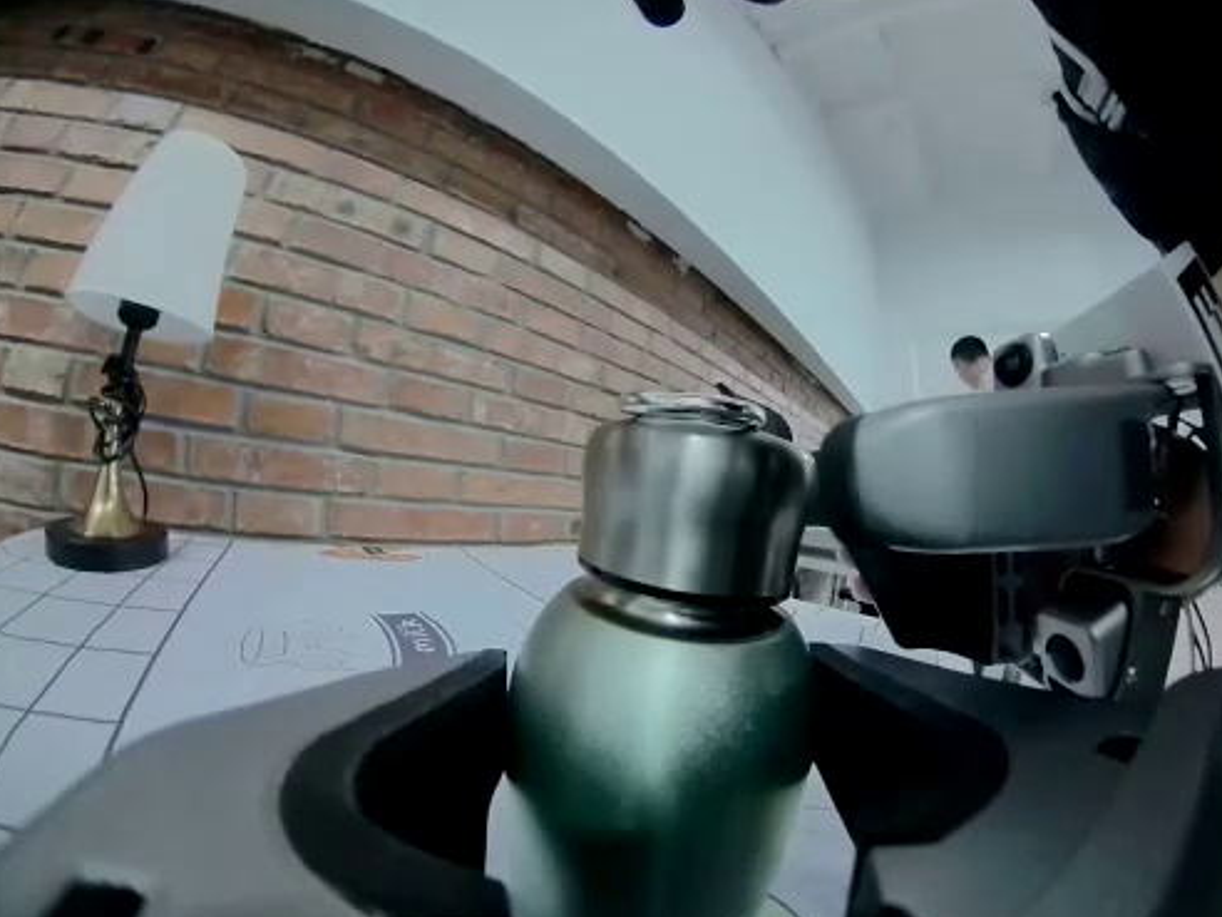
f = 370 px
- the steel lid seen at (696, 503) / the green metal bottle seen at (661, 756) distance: 5.1 cm
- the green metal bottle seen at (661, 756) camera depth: 6.2 cm
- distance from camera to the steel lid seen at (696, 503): 7.2 cm
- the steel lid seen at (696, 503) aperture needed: 5.0 cm
